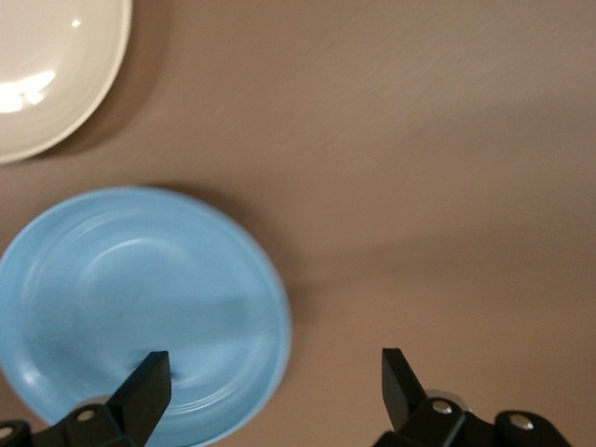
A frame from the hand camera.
closer one (the spot at pixel (311, 379), the spot at pixel (466, 15)): spot at pixel (466, 15)
the blue plate at (141, 298) z-depth (cm): 25.8
the spot at pixel (88, 169) depth value (cm): 24.2
the spot at pixel (480, 258) range from camera (cm): 26.3
viewer distance to the spot at pixel (260, 413) (cm): 29.0
the spot at pixel (427, 43) depth (from camera) (cm): 23.0
point-to-point distance the spot at pixel (88, 169)–the blue plate at (141, 298) (cm): 9.6
